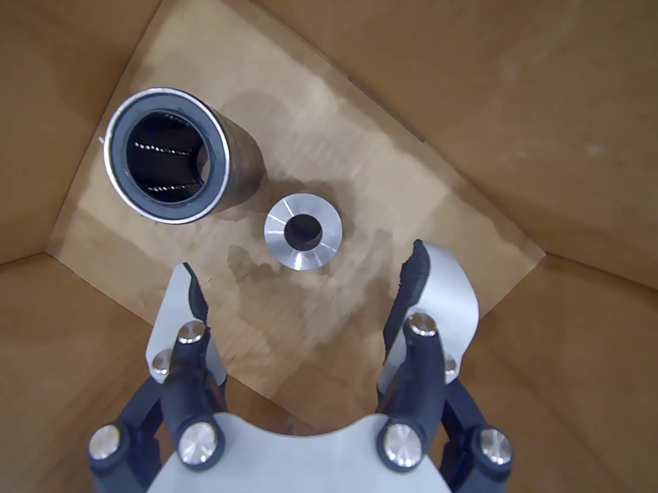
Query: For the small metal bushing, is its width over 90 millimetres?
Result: No.
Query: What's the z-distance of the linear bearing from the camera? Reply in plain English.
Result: The depth is 132 millimetres.
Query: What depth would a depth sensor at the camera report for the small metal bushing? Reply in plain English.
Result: Estimated at 135 millimetres.
